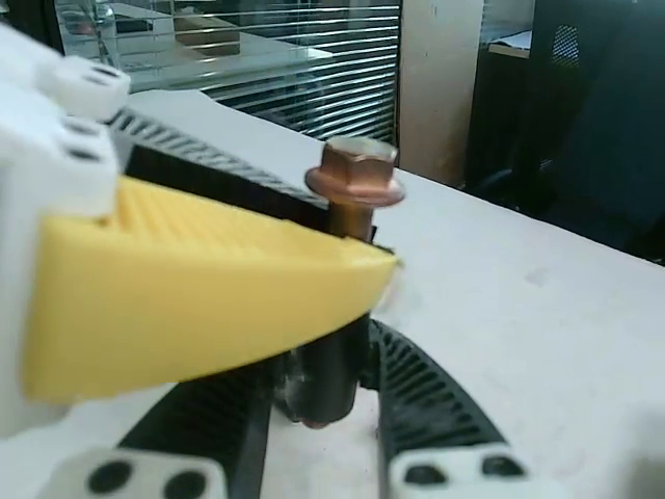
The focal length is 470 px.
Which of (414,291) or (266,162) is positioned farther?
(266,162)

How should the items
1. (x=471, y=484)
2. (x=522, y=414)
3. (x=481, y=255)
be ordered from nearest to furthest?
1. (x=471, y=484)
2. (x=522, y=414)
3. (x=481, y=255)

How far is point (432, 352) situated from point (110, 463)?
0.839 feet

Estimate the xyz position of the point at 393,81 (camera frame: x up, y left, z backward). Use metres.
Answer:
(0.509, -0.155, -1.419)

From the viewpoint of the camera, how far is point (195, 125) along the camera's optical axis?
2.093 feet

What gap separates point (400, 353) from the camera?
111 millimetres

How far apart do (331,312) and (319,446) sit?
181mm

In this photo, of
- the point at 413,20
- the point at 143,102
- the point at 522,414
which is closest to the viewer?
the point at 522,414

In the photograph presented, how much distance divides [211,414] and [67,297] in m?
0.04

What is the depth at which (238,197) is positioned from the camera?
0.10 meters

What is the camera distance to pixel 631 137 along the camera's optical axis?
44.7cm

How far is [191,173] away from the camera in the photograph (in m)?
0.10

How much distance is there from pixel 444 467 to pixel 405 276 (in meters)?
0.31

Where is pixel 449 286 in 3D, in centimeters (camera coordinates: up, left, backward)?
(-2.9, -8.6, -37.5)

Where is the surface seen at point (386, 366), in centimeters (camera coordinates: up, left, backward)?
(-2.6, -1.0, -10.7)

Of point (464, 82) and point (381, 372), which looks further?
point (464, 82)

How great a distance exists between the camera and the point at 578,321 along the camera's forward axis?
35.2cm

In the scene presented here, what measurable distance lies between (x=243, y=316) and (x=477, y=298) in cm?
31.9

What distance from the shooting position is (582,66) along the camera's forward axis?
0.50 meters

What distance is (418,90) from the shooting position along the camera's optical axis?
1483 millimetres

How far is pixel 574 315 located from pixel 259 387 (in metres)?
0.32

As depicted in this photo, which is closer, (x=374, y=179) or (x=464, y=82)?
(x=374, y=179)

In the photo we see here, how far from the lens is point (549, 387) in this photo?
0.29 metres
